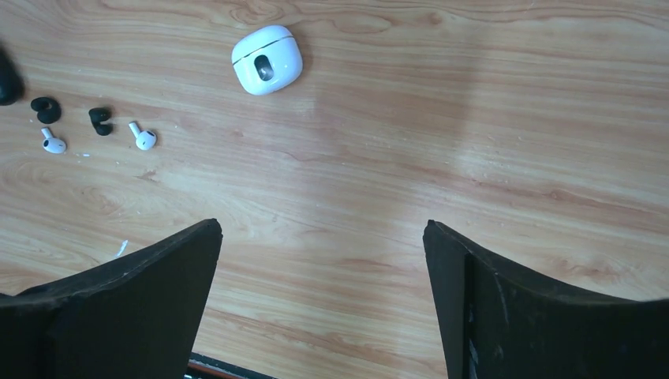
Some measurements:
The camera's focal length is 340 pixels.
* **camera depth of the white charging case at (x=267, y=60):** 255 millimetres
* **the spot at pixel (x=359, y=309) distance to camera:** 322 millimetres
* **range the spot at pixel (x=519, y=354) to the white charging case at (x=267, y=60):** 243 millimetres
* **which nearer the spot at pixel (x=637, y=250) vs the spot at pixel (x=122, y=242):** the spot at pixel (x=637, y=250)
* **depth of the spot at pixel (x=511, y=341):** 74 millimetres
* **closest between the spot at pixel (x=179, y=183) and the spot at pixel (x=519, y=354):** the spot at pixel (x=519, y=354)
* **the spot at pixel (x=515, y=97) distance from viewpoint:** 245 millimetres
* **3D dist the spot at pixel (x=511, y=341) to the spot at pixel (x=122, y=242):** 398 millimetres
